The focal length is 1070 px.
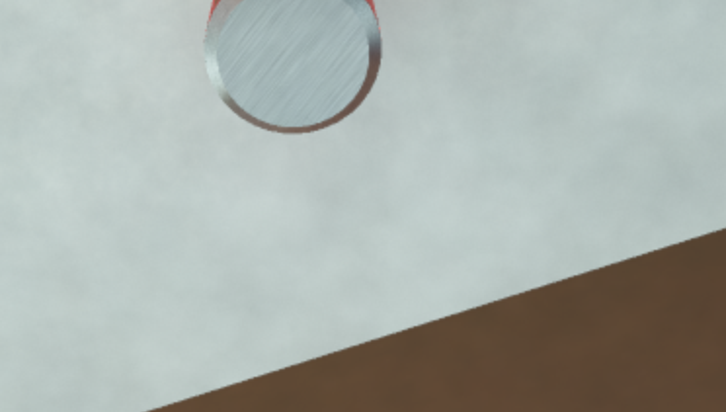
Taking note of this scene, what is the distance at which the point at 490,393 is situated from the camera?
3.136 ft

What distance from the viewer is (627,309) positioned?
997mm

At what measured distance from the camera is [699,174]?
0.494 m

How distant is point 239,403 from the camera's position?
1061 millimetres

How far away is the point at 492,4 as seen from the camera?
1.479 feet

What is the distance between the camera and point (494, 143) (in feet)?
1.577

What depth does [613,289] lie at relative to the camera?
3.375ft

